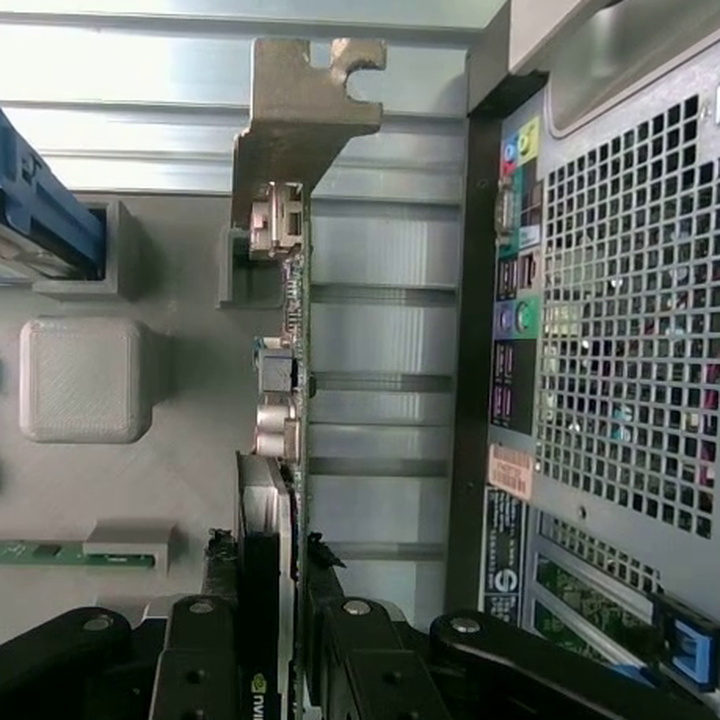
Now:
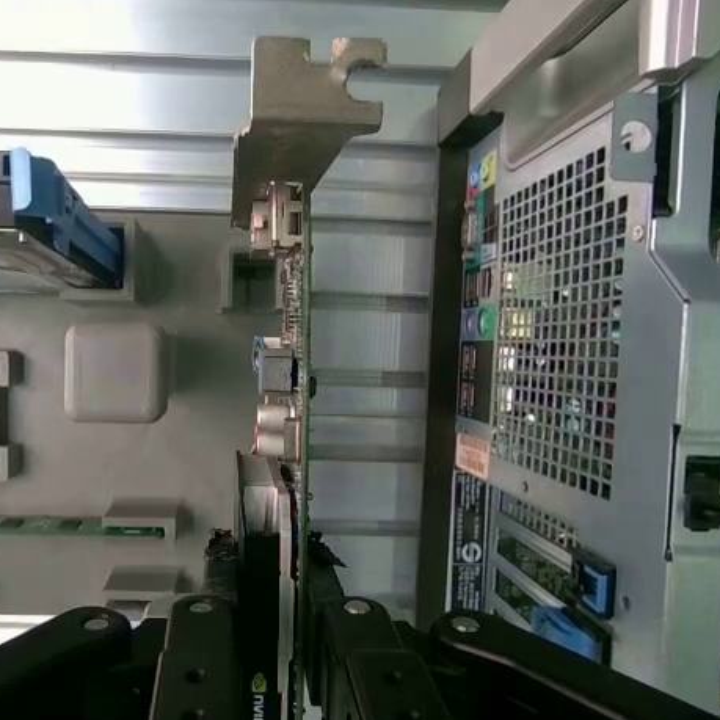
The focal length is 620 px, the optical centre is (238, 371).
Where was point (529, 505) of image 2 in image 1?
[586, 535]
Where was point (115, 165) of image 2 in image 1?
[98, 141]
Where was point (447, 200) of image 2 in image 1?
[478, 178]
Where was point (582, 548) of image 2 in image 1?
[667, 595]
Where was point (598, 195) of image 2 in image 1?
[685, 157]
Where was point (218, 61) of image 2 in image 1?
[222, 23]
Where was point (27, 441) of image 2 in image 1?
out of view
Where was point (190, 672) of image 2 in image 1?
on the gripper
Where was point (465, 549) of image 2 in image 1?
[498, 577]
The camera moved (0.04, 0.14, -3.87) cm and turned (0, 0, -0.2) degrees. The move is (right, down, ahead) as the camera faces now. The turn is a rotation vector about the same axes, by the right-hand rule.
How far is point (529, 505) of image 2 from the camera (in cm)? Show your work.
Match in image 1: (586, 535)
Lens distortion: small
Corrected for the turn = (586, 535) rotated by (0, 0, 0.2) degrees = (585, 536)
Parallax in x = 585 - 529 = 56 px
Pixels from centre = 585 - 238 = 347 px
Depth = (focal length * move right - pixels from centre * move ahead) / parallax = (620 * 0.04 - 347 * (-3.87)) / 56 = (24.8 - (-1342.89)) / 56 = 1367.69 / 56 = 24.4 cm
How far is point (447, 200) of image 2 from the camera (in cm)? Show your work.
Match in image 1: (478, 178)
Lens distortion: small
Corrected for the turn = (478, 178) rotated by (0, 0, 0.2) degrees = (479, 179)
Parallax in x = 479 - 447 = 32 px
Pixels from centre = 479 - 238 = 241 px
Depth = (focal length * move right - pixels from centre * move ahead) / parallax = (620 * 0.04 - 241 * (-3.87)) / 32 = (24.8 - (-932.67)) / 32 = 957.47 / 32 = 29.9 cm
